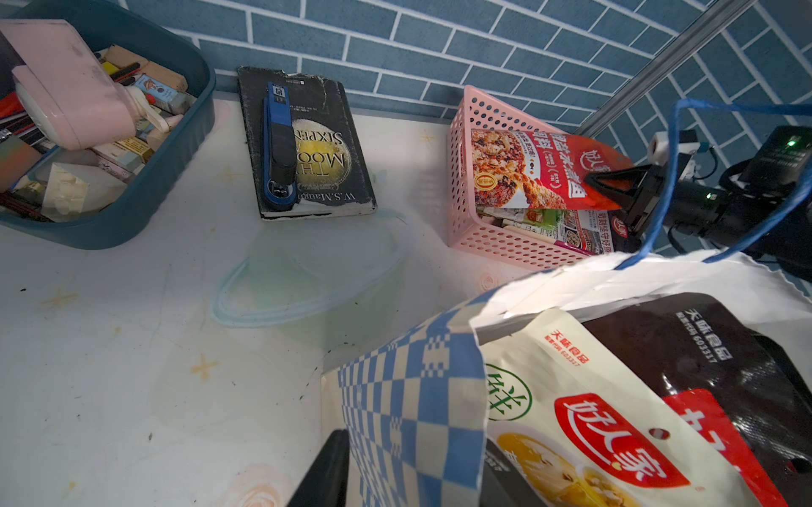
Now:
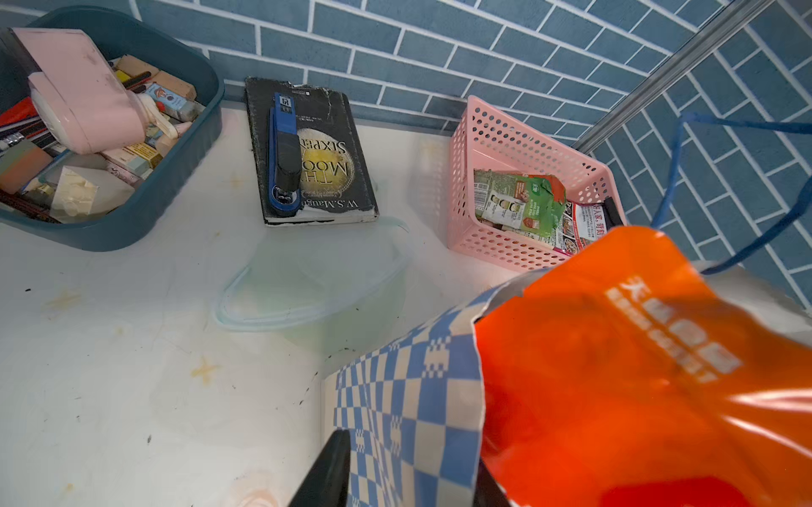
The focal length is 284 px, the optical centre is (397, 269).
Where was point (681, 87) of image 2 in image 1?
[687, 69]
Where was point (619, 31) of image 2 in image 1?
[623, 10]
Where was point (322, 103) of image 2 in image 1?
[317, 92]
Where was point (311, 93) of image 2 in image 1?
[306, 82]
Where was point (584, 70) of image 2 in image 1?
[587, 53]
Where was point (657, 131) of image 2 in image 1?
[662, 115]
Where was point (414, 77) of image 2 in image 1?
[411, 63]
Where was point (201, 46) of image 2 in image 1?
[191, 35]
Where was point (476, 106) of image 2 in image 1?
[473, 96]
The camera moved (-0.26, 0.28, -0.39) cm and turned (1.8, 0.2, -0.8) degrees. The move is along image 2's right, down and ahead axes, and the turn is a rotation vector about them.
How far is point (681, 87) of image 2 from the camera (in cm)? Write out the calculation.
Same point in image 1: (687, 69)
Lens distortion: small, but non-square pixels can throw off triangulation
Depth ~ 57.5 cm
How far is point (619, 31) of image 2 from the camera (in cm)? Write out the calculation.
Same point in image 1: (623, 10)
Lens distortion: small, but non-square pixels can throw off triangulation
Depth ~ 48.0 cm
